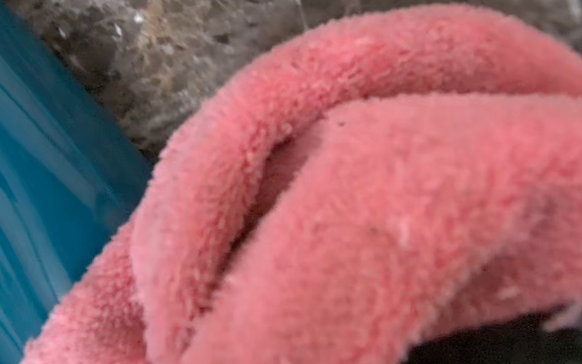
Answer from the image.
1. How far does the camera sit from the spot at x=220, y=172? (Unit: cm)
8.0 cm
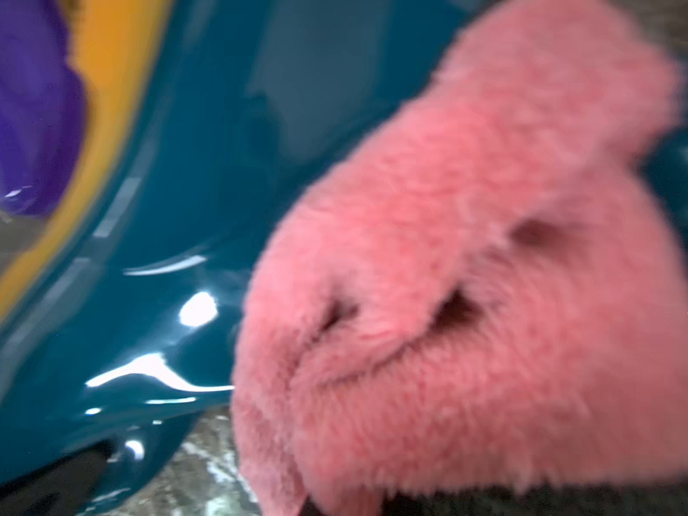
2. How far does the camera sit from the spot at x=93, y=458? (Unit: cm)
12.1 cm
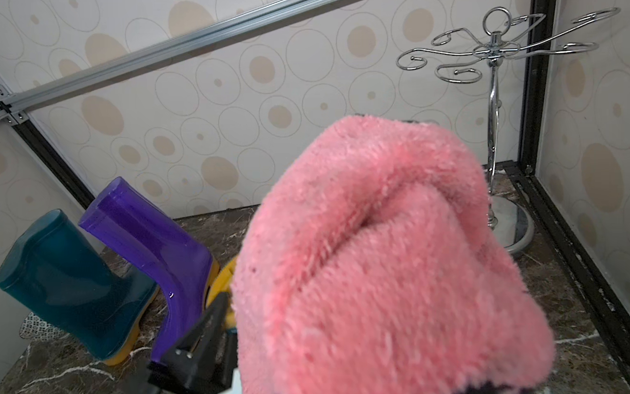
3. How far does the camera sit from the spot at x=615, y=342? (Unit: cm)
43.8 cm
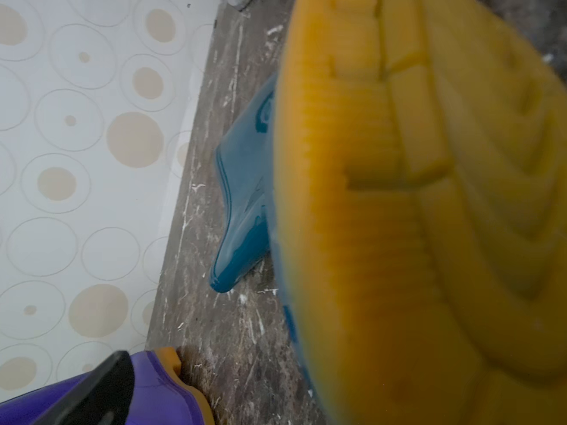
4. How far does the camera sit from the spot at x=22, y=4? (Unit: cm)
46.2 cm
